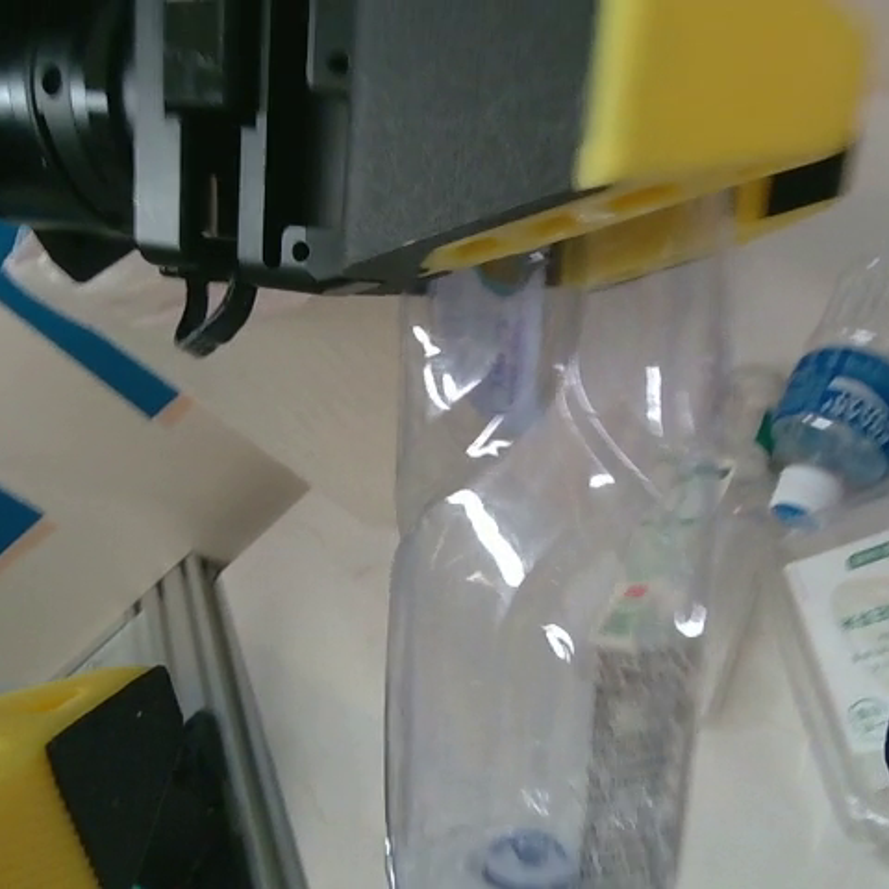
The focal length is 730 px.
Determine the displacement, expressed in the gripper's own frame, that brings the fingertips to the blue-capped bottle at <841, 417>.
right: 0.152 m, down: 0.075 m, forward: 0.255 m

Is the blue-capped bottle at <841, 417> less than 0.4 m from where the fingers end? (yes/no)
yes

